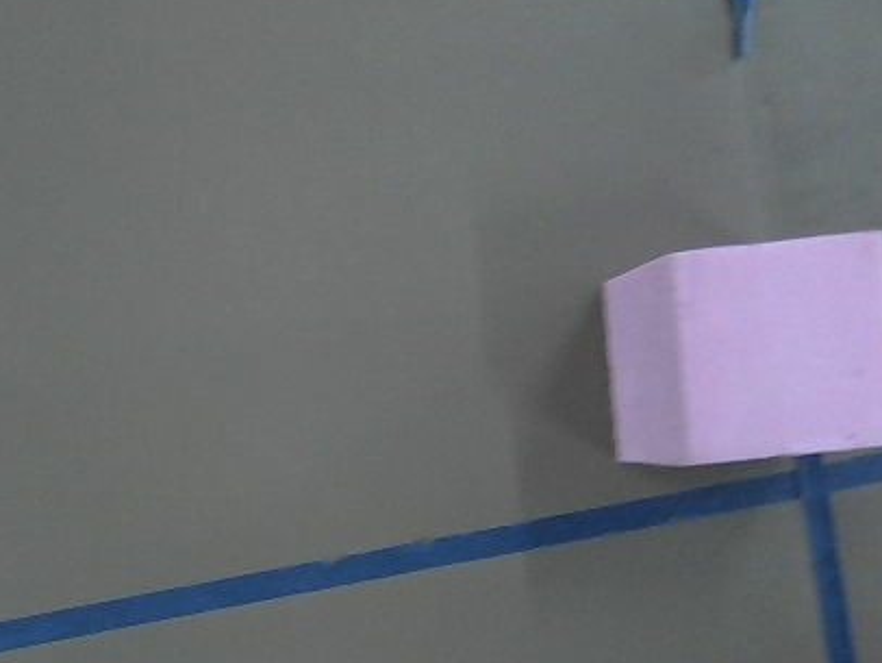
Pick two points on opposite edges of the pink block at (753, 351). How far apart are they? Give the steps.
True size ≈ 6.0 cm
Endpoints: (743, 245), (764, 457)
Size in the image = √((764 − 743)² + (457 − 245)²) = 213 px
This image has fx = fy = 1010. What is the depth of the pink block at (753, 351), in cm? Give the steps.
Depth = focal length × true size / size in the image = 1010 × 6.0 / 213 = 28.5 cm
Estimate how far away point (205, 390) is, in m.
0.340
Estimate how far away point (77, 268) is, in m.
0.339
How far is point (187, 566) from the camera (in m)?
0.340
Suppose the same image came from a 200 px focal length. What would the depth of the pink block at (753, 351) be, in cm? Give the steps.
Depth = focal length × true size / size in the image = 200 × 6.0 / 213 = 5.6 cm
